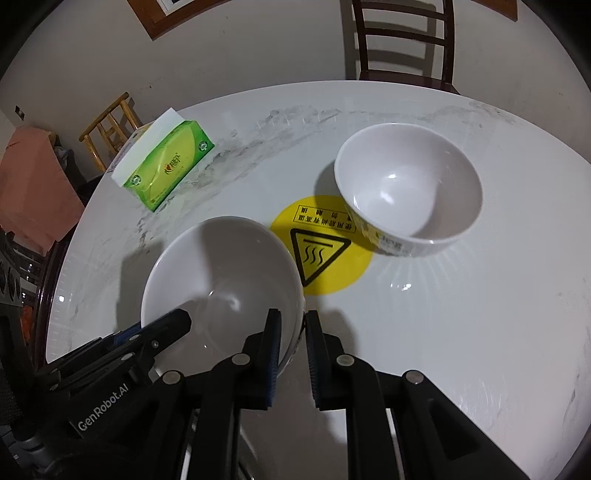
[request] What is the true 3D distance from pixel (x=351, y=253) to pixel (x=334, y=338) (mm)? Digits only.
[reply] 107
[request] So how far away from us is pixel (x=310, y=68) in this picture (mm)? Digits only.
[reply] 697
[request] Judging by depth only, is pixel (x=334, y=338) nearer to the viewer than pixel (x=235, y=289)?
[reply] Yes.
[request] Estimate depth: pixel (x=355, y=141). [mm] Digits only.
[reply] 157
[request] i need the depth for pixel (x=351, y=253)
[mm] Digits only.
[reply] 187
